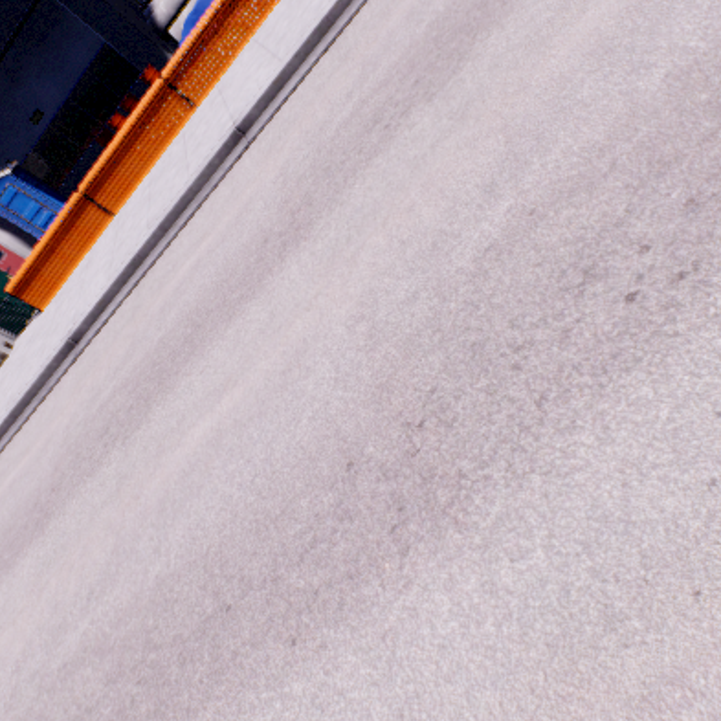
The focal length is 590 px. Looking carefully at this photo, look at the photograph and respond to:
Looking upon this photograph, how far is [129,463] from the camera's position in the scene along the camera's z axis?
6.30 metres

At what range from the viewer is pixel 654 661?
2201 mm

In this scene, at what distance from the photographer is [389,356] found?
406 cm

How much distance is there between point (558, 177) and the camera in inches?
149

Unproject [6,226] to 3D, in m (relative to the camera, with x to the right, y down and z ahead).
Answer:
(-12.73, -4.82, 19.72)

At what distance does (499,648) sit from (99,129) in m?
22.1

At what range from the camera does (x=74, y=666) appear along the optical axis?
4.94 metres

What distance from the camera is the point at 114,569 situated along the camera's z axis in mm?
5307

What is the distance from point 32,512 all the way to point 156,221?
521cm

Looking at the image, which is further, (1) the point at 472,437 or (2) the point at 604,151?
(2) the point at 604,151

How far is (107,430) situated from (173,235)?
3833mm

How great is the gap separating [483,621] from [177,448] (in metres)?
3.79

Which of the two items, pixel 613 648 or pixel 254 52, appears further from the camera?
pixel 254 52

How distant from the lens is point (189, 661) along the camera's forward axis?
12.9 feet

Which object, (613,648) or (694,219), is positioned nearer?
(613,648)

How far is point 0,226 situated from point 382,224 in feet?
64.7

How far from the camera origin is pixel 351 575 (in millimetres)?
3331

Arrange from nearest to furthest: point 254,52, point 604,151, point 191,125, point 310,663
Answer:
point 310,663, point 604,151, point 254,52, point 191,125

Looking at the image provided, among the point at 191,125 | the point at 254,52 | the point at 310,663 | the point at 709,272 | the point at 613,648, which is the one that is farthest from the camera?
the point at 191,125

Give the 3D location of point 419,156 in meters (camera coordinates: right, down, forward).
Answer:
(0.49, -1.79, 5.16)

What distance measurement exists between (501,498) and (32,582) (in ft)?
20.0

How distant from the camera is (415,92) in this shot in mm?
5859

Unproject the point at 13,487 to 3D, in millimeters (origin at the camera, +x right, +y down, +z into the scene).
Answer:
(-5698, 2067, 9158)
